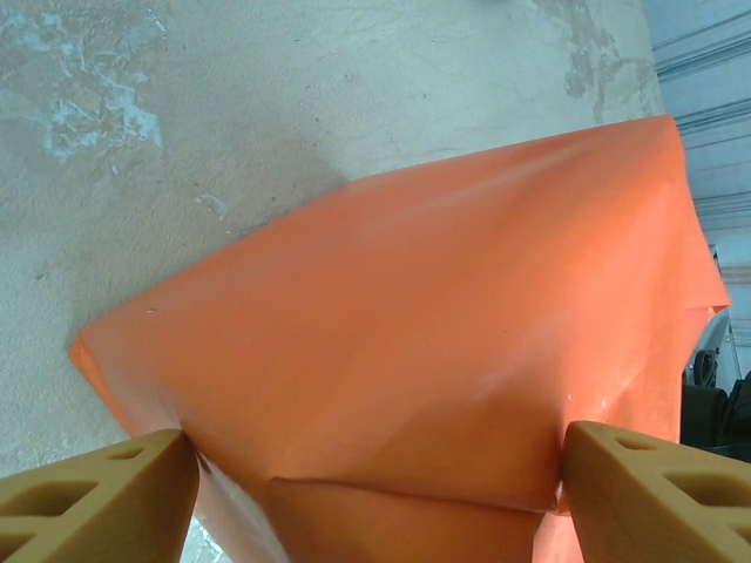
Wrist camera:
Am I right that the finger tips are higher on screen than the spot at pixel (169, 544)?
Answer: yes
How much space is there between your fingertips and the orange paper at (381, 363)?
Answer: 2.1 centimeters
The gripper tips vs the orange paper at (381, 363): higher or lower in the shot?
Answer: lower
